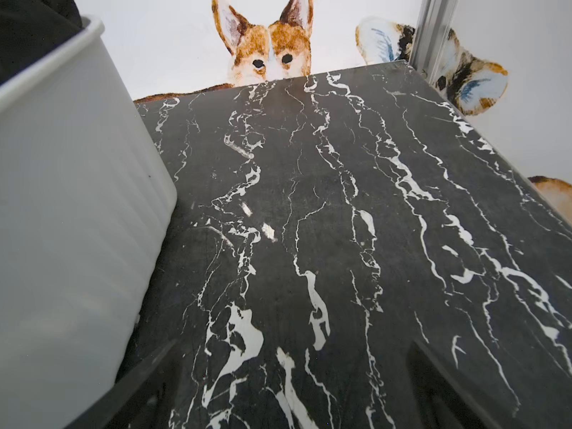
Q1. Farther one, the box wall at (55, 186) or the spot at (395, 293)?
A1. spot at (395, 293)

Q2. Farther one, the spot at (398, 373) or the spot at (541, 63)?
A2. spot at (541, 63)

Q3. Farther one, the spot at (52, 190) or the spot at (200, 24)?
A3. spot at (200, 24)

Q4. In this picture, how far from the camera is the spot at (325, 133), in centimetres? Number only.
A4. 28.9

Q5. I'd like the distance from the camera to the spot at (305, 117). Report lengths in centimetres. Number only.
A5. 31.7

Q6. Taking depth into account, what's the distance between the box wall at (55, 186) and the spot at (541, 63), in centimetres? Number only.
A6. 41.7

